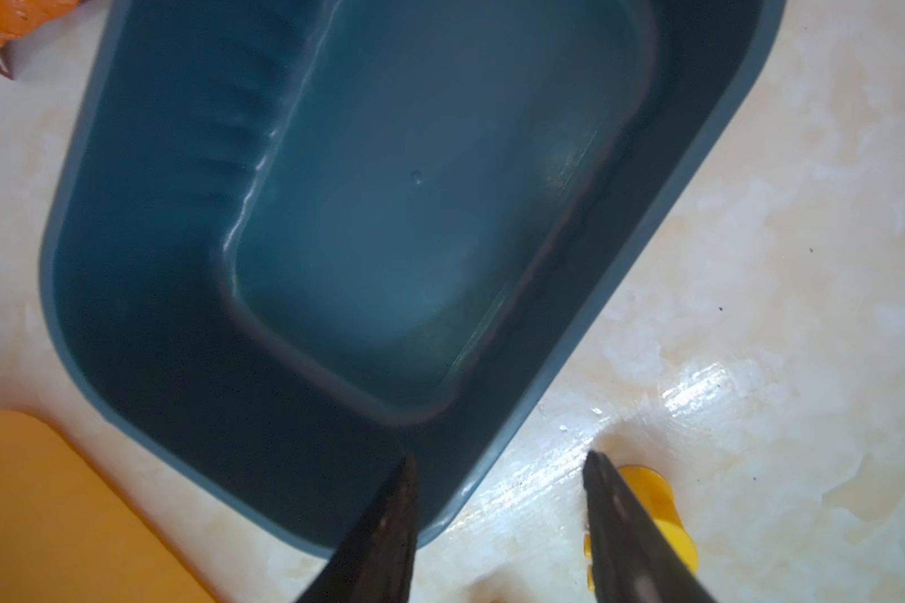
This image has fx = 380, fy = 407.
fingertips → the blue-grey tub at pixel 149,314: 16 cm
